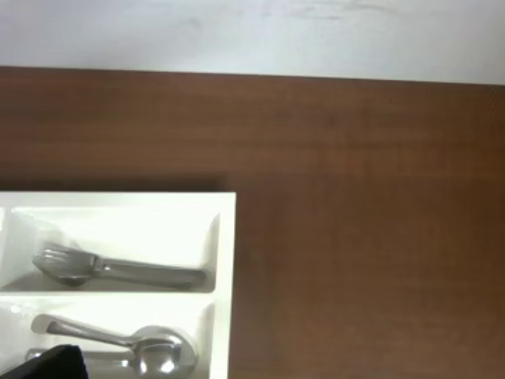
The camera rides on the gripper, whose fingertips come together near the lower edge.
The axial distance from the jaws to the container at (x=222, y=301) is 0.32 m.
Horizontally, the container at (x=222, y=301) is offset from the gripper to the left.
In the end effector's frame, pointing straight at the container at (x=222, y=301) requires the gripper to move down.
